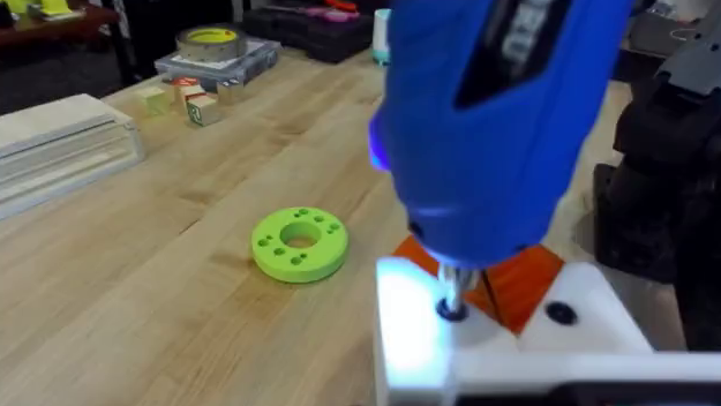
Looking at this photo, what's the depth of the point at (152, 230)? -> It's about 41 centimeters away.
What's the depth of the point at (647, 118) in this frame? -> It's roughly 38 centimeters from the lens.
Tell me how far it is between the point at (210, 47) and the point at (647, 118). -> I'd say 60 centimeters.
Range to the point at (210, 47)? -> About 67 centimeters.
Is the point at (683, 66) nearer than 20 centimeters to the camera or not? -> no
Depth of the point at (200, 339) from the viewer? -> About 32 centimeters.
